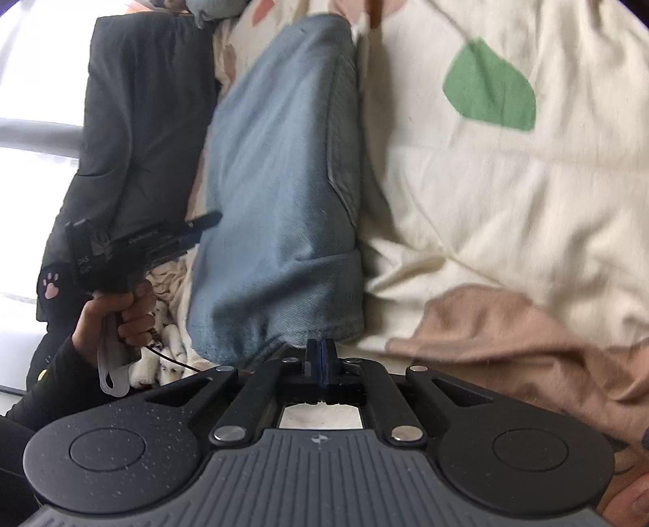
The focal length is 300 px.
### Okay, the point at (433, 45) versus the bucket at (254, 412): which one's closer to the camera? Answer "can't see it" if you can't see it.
can't see it

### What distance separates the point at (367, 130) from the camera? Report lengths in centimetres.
19.2

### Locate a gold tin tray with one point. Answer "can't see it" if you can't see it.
can't see it

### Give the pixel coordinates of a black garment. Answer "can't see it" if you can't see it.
(137, 121)

